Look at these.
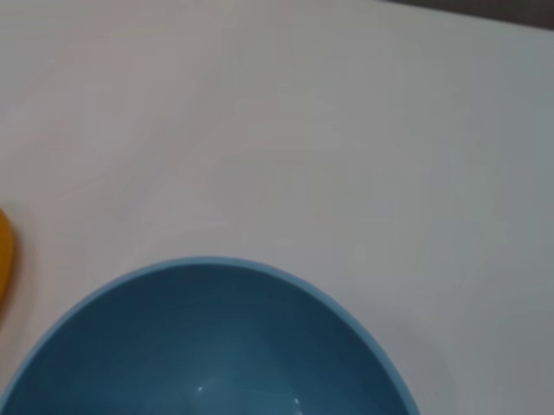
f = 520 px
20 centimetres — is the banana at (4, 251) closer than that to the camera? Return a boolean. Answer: false
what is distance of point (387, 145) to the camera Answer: That's 36.3 centimetres.
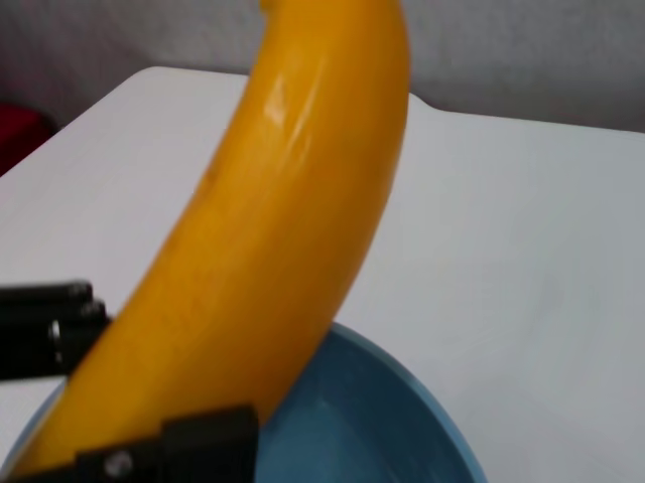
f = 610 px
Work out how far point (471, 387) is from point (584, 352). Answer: Just about 6.6 centimetres.
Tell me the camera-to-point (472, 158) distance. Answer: Its depth is about 48.1 centimetres.
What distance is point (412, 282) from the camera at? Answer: Looks like 41.1 centimetres.
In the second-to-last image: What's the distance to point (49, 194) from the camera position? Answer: 36.1 centimetres from the camera.
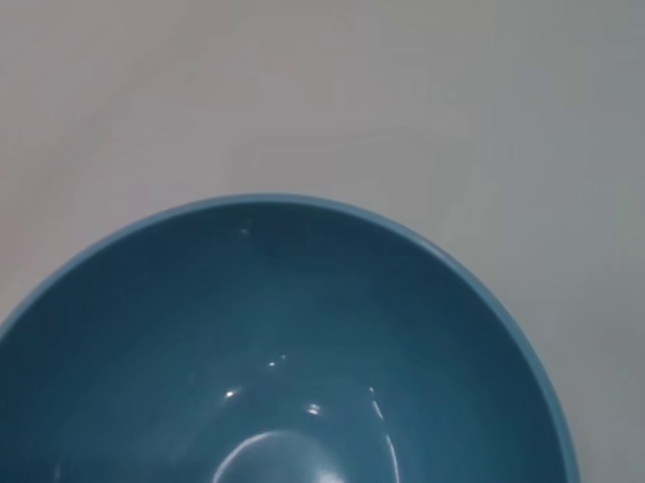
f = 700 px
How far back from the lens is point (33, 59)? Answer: The depth is 37.2 centimetres.
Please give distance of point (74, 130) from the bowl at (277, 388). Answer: Roughly 17.3 centimetres.
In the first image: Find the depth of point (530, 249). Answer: About 31.2 centimetres.
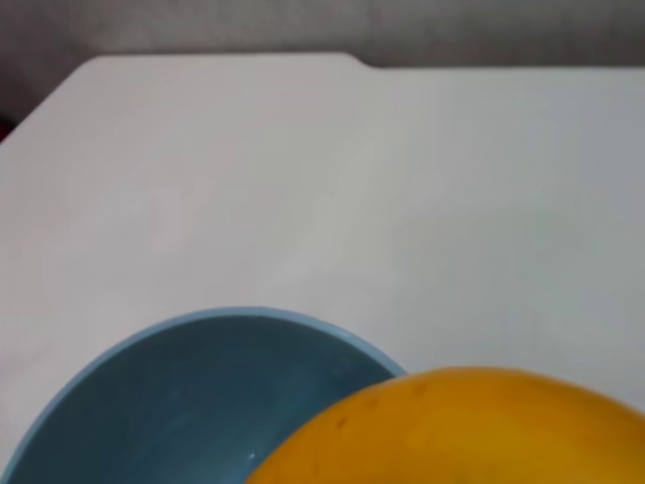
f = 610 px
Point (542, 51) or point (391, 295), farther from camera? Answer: That would be point (542, 51).
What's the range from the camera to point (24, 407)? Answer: Roughly 40.6 centimetres.
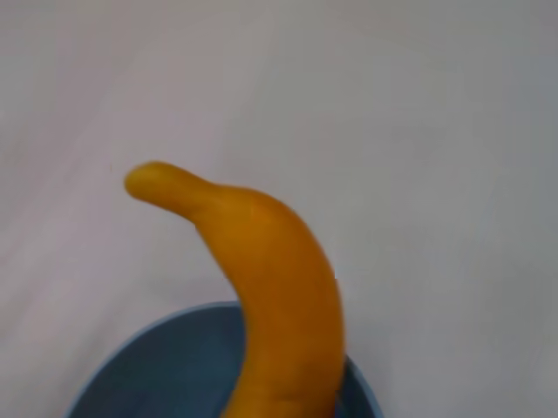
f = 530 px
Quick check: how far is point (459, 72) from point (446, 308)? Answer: My estimate is 18.1 centimetres.
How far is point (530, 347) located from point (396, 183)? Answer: About 12.9 centimetres.
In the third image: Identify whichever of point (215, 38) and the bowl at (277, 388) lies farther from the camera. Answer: That would be point (215, 38).
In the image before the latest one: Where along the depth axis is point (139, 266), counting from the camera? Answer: Somewhere near 46.9 centimetres.
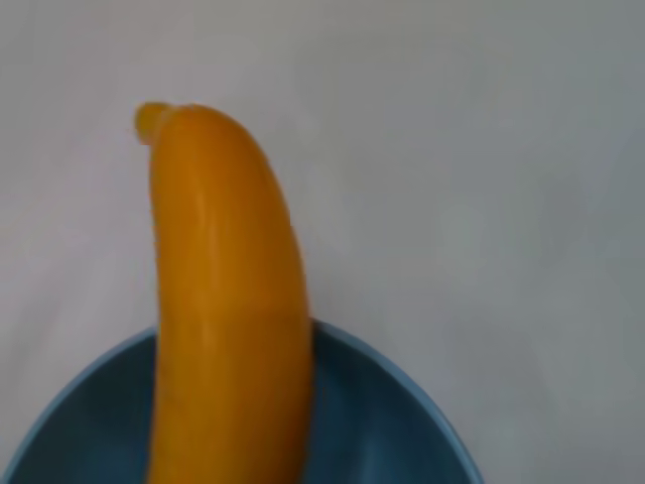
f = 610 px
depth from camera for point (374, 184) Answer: It's roughly 29.1 centimetres from the lens.
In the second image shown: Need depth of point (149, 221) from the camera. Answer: Maybe 51.7 centimetres.
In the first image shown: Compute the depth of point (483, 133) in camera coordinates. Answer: About 36.2 centimetres from the camera.
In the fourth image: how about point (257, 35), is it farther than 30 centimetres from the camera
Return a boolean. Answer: true
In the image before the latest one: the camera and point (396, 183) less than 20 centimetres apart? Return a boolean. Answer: false
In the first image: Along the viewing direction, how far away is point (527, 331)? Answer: Its depth is about 28.5 centimetres.
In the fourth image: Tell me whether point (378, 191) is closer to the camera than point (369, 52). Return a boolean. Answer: true
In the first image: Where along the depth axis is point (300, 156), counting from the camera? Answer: Roughly 36.4 centimetres from the viewpoint.
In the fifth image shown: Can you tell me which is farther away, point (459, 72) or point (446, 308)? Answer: Farther: point (459, 72)
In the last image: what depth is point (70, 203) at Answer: Its depth is about 31.9 centimetres.
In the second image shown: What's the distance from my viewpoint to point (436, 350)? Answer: About 37.1 centimetres from the camera.
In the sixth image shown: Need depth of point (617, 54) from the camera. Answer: About 29.7 centimetres.
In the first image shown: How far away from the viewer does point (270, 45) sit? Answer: I'd say 43.3 centimetres.
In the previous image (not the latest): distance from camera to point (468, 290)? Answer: About 31.2 centimetres from the camera.
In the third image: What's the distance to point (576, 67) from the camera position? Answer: Estimated at 34.1 centimetres.
